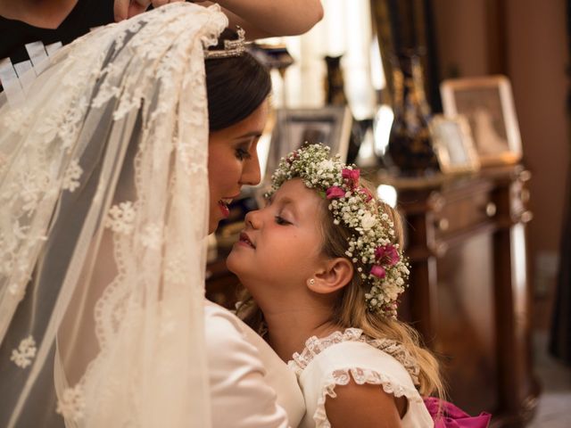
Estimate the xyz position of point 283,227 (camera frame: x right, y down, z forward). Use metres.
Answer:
(0.00, 0.03, 1.83)

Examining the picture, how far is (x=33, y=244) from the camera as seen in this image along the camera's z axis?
1292mm

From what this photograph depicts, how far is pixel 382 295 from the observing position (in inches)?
70.0

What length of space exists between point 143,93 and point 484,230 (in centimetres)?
272

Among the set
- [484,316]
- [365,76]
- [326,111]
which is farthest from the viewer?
[365,76]

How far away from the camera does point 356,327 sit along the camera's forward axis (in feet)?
5.86

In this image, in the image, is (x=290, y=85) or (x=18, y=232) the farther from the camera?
(x=290, y=85)

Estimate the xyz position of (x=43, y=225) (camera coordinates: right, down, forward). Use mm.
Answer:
(-342, 16, 1294)

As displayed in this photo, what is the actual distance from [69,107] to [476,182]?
2613 mm

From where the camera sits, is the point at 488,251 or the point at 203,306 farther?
the point at 488,251

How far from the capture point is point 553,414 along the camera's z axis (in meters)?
4.25

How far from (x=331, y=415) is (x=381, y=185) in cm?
191

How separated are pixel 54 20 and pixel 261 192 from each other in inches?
47.3

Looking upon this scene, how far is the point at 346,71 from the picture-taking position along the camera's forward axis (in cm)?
484

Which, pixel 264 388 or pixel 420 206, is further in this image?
pixel 420 206

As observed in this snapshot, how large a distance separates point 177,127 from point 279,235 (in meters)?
0.57

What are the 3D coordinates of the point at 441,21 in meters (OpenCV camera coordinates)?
(0.91, -1.13, 5.37)

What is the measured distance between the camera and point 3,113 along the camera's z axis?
1441 millimetres

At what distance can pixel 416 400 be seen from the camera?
1644 millimetres

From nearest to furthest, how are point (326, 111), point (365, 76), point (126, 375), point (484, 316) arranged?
point (126, 375) → point (326, 111) → point (484, 316) → point (365, 76)

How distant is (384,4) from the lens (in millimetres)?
4727

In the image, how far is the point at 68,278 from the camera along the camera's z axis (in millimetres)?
1264

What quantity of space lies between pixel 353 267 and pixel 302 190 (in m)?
0.19
